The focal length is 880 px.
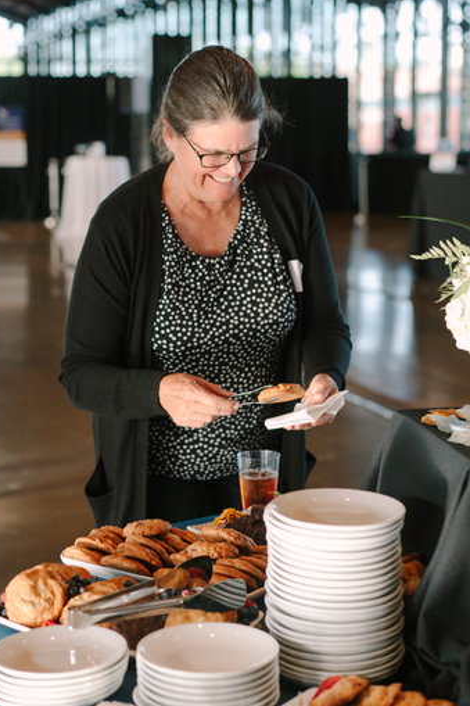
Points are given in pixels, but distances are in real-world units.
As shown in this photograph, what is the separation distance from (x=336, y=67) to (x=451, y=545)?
17797mm

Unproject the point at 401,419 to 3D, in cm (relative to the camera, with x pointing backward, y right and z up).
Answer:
(-141, 27, -11)

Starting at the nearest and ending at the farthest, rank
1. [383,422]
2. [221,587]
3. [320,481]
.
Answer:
1. [221,587]
2. [320,481]
3. [383,422]

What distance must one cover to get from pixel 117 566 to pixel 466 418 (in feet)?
1.89

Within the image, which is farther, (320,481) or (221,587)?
(320,481)

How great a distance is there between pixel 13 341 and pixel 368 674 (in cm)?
618

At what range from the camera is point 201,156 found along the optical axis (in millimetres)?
1744

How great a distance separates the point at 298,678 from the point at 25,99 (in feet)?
63.1

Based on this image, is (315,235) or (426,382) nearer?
(315,235)

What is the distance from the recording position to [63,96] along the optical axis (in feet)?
62.5

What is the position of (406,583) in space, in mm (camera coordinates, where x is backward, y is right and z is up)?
(-1272, 248, -331)

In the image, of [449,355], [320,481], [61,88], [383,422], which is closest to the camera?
[320,481]

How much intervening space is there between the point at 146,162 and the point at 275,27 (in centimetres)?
557

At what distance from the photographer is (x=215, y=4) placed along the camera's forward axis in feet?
64.8

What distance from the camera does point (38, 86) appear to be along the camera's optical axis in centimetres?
1893

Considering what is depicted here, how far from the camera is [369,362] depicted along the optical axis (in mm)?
6107

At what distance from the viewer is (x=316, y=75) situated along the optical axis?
1820 centimetres

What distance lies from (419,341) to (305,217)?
4836 millimetres

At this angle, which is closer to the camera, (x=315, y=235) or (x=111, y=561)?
(x=111, y=561)

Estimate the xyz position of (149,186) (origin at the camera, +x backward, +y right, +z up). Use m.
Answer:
(-1.95, -0.19, 0.37)

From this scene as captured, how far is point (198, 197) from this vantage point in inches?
73.4

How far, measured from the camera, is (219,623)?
1.12 m

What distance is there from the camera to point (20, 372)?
6131mm
